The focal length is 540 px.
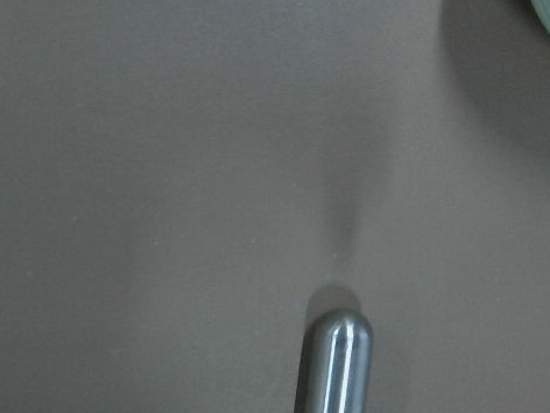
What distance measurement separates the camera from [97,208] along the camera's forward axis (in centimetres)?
21.8

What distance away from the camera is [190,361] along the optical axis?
0.757 feet

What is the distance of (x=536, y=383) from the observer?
0.255 meters

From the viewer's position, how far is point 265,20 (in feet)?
0.725

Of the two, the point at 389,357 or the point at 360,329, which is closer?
the point at 360,329

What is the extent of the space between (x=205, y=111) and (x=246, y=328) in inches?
3.69

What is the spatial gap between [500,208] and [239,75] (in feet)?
0.427

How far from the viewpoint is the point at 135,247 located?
0.222 m

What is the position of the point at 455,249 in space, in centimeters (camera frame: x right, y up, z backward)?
(8.0, -1.9, -24.3)

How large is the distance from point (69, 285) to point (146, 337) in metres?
0.039

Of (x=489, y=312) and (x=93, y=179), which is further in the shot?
(x=489, y=312)

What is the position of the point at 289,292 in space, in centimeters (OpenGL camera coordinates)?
(0.6, -3.7, -23.4)

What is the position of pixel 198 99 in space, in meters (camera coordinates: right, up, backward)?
(-0.031, 0.044, -0.220)

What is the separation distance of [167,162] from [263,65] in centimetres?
5.7

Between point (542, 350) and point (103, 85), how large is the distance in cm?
22.9

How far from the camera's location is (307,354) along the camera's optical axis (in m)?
0.237

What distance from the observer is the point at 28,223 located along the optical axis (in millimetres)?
215

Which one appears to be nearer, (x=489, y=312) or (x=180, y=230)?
(x=180, y=230)

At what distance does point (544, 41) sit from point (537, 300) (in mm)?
116

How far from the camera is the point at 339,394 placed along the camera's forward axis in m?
0.221

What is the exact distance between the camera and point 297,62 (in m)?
0.225
